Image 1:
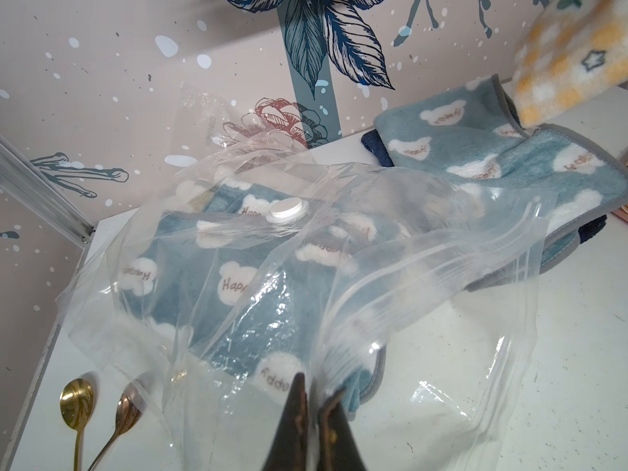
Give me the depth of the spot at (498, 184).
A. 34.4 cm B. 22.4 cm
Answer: A. 34.4 cm
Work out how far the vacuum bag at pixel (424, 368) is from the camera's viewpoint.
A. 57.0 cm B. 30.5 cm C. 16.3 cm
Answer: B. 30.5 cm
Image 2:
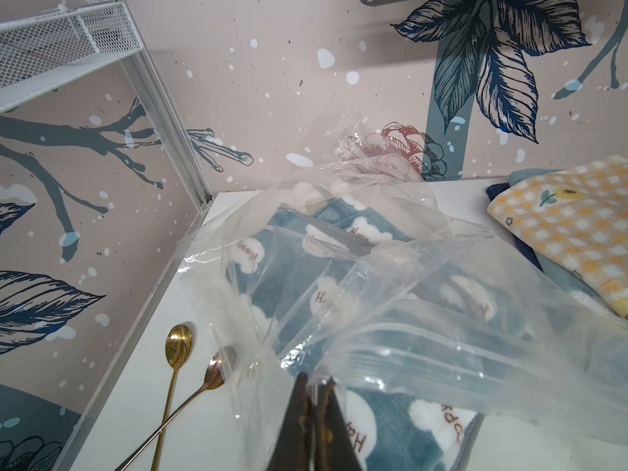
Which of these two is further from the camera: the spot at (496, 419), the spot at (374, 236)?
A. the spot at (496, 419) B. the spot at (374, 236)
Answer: B. the spot at (374, 236)
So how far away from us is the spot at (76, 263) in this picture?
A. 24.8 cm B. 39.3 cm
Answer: B. 39.3 cm
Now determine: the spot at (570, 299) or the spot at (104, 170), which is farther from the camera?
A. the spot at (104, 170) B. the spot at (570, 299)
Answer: A. the spot at (104, 170)
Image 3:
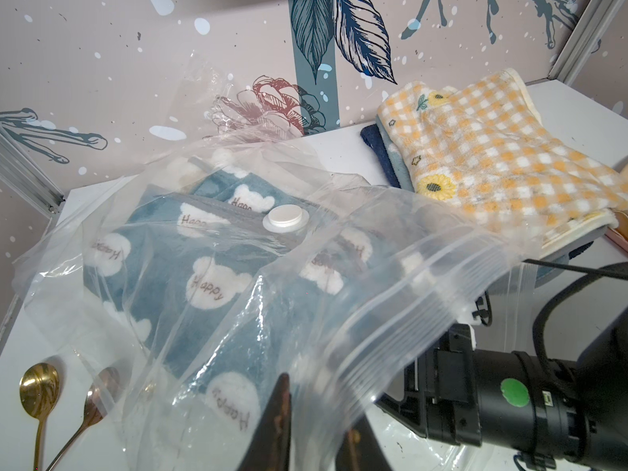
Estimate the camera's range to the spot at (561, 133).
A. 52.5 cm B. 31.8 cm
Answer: A. 52.5 cm
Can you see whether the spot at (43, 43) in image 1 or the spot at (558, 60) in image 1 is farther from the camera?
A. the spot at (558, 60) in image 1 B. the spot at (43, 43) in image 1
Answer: B. the spot at (43, 43) in image 1
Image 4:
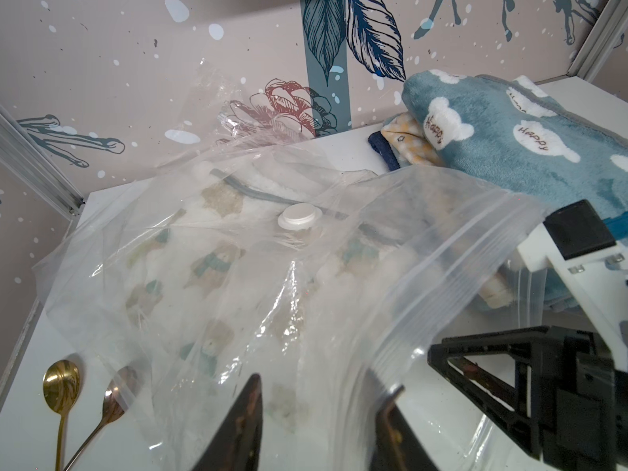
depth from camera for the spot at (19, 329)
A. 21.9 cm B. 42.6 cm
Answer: B. 42.6 cm
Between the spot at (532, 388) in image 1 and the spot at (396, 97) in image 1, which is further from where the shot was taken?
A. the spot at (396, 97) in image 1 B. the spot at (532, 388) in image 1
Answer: A. the spot at (396, 97) in image 1
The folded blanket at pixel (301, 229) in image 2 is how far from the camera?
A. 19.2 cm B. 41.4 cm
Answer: B. 41.4 cm
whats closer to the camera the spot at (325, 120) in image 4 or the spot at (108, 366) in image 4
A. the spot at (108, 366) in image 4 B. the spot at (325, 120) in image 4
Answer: A. the spot at (108, 366) in image 4
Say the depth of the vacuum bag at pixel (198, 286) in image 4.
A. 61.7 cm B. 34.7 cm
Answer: B. 34.7 cm
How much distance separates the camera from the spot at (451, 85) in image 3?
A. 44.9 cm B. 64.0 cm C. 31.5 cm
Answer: B. 64.0 cm
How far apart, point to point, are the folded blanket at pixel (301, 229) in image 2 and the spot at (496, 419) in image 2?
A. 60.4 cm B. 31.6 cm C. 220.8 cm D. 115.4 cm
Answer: B. 31.6 cm
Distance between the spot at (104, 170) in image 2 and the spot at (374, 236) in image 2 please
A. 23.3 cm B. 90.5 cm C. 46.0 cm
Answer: C. 46.0 cm
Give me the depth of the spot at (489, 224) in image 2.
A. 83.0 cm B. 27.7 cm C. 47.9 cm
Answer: C. 47.9 cm
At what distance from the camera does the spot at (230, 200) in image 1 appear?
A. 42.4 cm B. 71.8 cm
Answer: A. 42.4 cm
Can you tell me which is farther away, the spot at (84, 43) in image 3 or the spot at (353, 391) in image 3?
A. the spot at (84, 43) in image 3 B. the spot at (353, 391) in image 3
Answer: A. the spot at (84, 43) in image 3
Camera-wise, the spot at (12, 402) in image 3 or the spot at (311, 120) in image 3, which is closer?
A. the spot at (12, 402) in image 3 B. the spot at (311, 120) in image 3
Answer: A. the spot at (12, 402) in image 3
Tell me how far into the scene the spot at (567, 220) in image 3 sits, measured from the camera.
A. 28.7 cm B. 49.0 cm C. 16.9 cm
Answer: A. 28.7 cm
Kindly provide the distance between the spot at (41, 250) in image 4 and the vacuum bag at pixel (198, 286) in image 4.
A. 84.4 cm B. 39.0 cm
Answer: B. 39.0 cm
